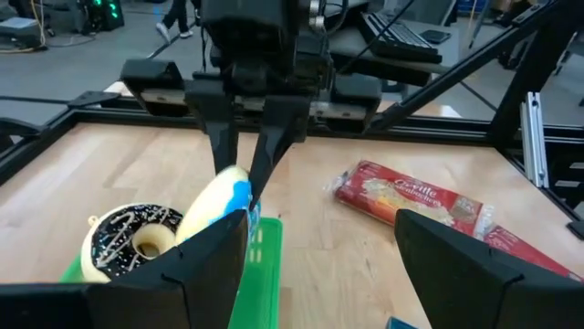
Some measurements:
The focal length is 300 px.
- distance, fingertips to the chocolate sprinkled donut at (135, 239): 16 cm
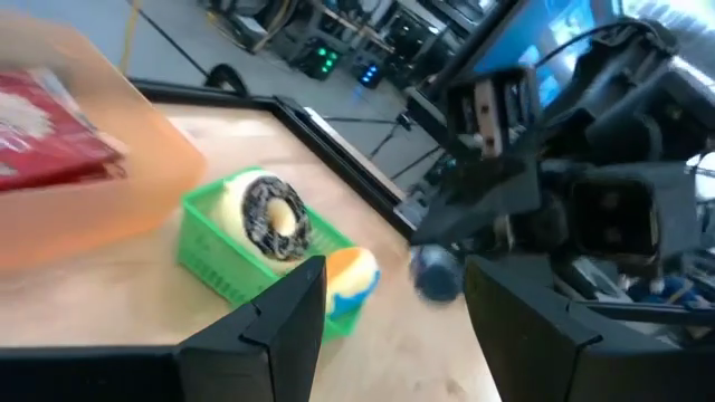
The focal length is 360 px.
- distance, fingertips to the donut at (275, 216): 19 cm
